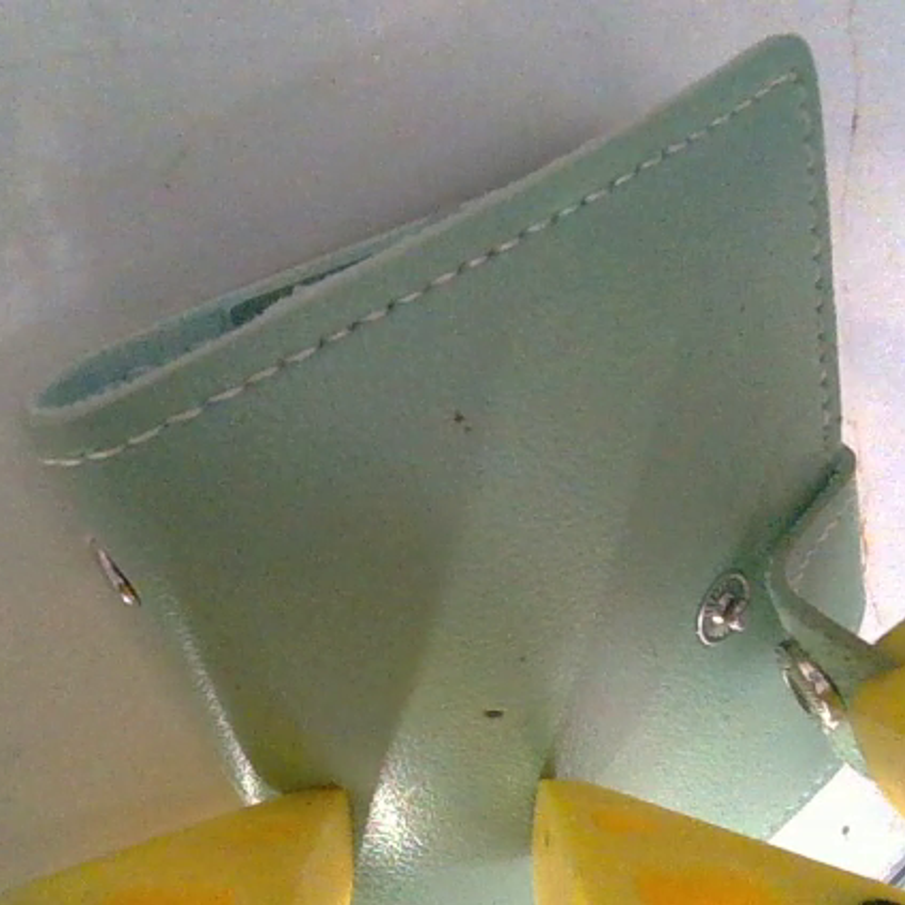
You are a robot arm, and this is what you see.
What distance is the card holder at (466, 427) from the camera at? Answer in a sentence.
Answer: The card holder at (466, 427) sits about 70 millimeters away.
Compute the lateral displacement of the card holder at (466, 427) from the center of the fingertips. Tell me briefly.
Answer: Close to 2 millimeters to the right.
